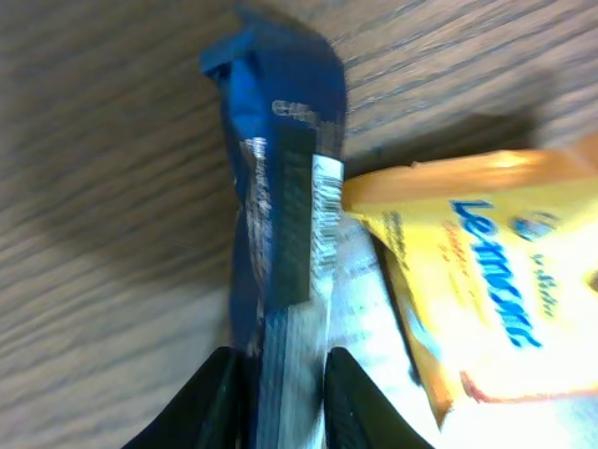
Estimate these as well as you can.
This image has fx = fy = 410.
Question: Quick one: depth of the spot at pixel 307,394?
Answer: 3.2 inches

Question: Assess if the spot at pixel 530,372 is at a larger distance from the camera than the spot at pixel 41,423. Yes or no?
Answer: no

Question: What's the camera's distance to the spot at pixel 211,314?
Answer: 4.9 inches

Question: Is the spot at pixel 476,136 at less than 2 inches from the camera? Yes or no?
Answer: no

Question: Need depth of the spot at pixel 95,313 from the camera.
Answer: 4.8 inches

